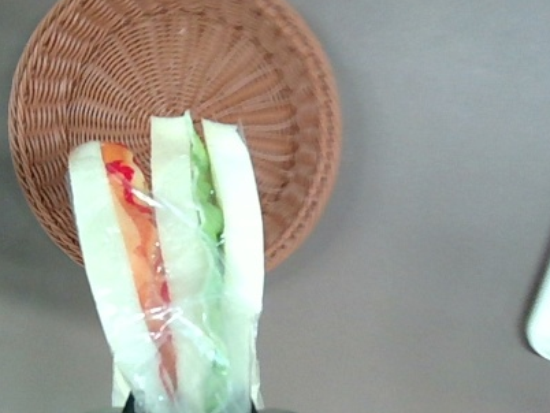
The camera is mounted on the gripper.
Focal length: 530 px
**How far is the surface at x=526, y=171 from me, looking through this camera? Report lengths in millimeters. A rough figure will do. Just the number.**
504

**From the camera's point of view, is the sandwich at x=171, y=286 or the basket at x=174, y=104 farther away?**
basket

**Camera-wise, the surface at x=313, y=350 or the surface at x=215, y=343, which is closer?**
surface at x=215, y=343

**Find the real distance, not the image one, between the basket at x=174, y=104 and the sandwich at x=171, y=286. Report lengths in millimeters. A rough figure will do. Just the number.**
381

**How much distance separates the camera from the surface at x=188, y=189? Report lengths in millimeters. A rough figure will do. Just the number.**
145

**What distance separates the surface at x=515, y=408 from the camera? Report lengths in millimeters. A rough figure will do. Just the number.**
555

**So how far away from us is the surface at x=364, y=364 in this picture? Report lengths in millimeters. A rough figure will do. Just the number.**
551

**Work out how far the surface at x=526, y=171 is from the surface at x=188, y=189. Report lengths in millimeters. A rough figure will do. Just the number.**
440

